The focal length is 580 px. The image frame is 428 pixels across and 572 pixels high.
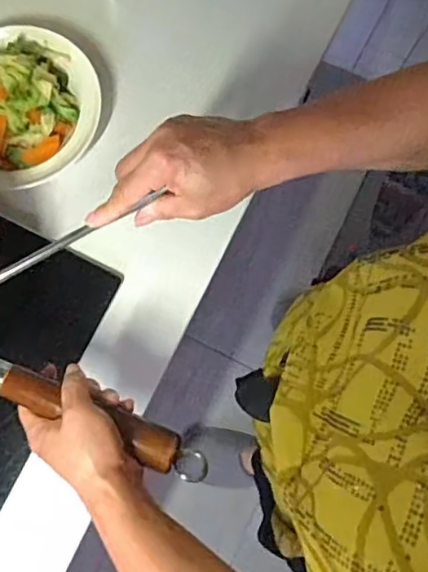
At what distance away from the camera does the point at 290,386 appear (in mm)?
421

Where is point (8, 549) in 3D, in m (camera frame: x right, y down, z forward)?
(-0.443, 0.557, 1.279)

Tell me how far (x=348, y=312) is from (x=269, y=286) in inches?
36.38

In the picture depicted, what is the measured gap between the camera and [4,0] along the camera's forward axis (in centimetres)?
69.1

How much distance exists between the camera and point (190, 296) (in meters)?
0.635

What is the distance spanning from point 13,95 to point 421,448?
521 millimetres

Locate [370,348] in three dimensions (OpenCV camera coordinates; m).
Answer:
(0.086, 0.033, 0.339)

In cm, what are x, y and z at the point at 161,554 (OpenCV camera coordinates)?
(-3.6, 17.3, 39.9)

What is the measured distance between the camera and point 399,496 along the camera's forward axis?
11.08 inches

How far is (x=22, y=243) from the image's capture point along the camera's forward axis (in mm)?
617

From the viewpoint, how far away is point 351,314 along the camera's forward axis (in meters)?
0.408

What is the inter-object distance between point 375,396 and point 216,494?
1.029 m

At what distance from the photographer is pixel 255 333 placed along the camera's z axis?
52.79 inches

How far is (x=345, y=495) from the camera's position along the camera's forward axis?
0.305 meters

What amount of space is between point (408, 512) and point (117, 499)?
21.0cm

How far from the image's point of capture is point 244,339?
1.338 meters

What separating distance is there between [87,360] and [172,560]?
0.839ft

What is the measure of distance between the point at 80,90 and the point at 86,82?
0.048ft
